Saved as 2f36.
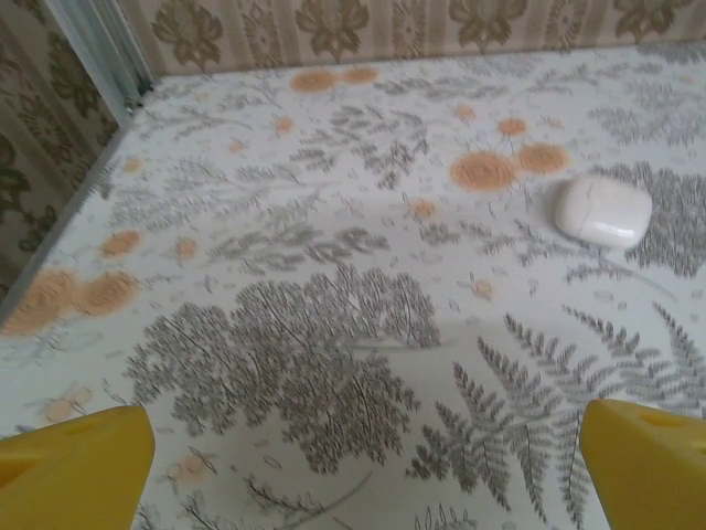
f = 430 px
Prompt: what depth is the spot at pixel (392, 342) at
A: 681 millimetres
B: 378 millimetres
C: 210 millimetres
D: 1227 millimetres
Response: C

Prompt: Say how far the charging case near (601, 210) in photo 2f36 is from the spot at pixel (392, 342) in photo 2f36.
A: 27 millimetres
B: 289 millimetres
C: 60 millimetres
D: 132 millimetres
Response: D

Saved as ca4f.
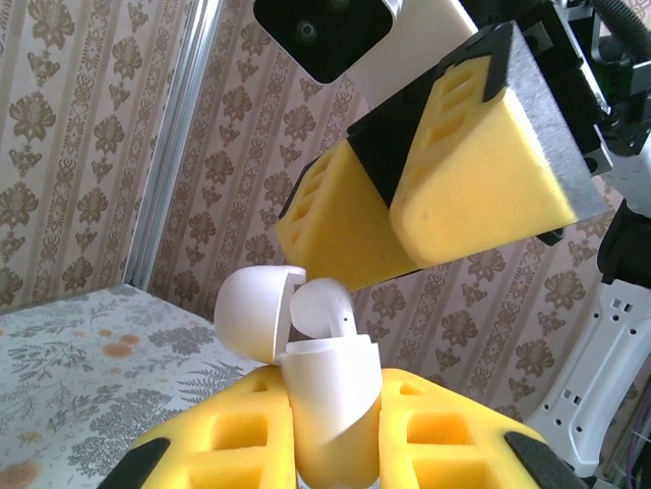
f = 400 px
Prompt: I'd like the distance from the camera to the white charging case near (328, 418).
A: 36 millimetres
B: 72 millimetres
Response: B

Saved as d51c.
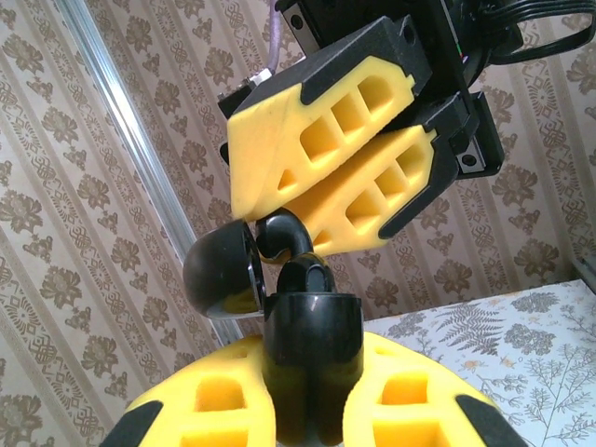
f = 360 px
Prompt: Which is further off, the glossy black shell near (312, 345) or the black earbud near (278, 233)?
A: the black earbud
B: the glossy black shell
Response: A

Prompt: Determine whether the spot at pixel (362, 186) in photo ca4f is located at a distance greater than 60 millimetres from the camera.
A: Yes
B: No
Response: A

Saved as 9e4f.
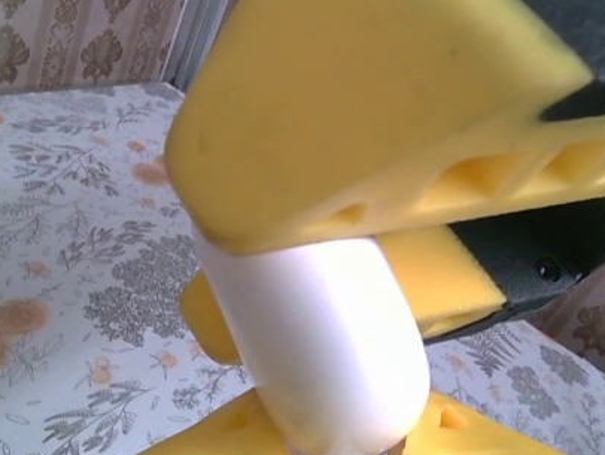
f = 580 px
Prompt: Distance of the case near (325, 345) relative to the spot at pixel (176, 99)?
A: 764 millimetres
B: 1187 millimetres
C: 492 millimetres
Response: A

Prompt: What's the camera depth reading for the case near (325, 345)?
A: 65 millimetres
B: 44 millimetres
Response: A

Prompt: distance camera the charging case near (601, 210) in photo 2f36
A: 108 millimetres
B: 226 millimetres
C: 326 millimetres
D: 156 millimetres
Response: B

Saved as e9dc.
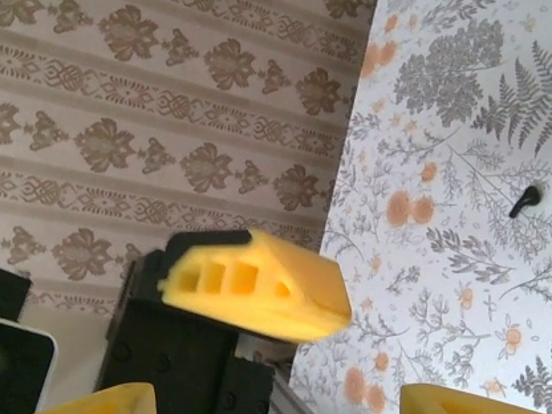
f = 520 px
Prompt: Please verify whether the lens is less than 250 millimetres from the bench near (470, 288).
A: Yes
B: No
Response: B

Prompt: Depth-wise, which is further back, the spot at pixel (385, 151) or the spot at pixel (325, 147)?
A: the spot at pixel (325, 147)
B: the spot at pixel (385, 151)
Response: A

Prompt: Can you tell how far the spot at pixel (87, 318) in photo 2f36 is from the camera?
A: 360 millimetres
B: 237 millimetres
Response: B

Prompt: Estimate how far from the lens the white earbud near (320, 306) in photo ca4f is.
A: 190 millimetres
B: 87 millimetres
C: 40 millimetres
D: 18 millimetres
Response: B

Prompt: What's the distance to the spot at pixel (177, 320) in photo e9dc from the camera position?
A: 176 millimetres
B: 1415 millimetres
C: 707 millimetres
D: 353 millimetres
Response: A

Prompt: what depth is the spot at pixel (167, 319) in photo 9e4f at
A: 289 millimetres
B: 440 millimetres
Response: B

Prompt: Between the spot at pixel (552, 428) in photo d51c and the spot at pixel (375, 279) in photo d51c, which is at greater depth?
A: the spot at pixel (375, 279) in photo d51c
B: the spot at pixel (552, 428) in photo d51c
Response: A

